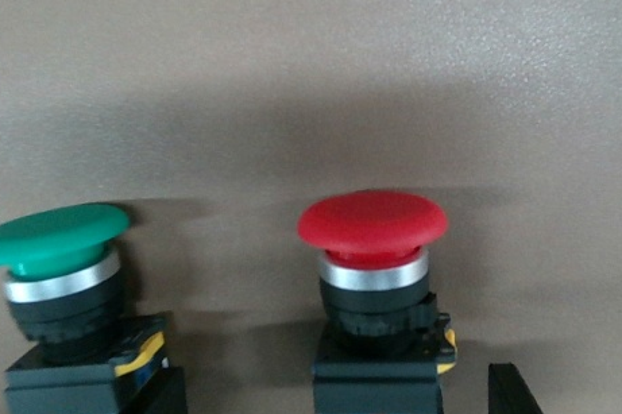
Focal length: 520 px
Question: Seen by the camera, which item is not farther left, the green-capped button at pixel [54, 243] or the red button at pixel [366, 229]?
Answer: the red button

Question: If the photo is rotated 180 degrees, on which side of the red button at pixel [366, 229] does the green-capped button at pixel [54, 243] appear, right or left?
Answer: right

